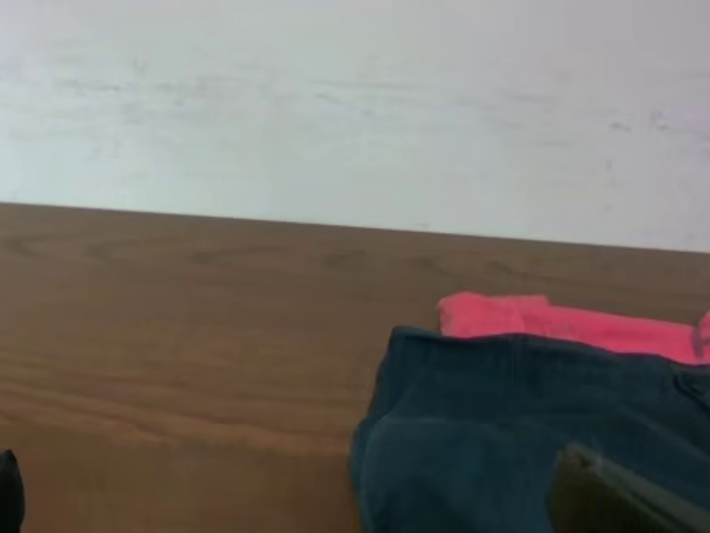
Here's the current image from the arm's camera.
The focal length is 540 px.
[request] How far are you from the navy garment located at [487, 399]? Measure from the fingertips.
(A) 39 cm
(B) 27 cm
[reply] B
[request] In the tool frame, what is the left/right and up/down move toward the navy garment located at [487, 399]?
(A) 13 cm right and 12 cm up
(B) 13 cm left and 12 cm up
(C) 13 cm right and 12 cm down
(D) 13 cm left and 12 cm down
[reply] C
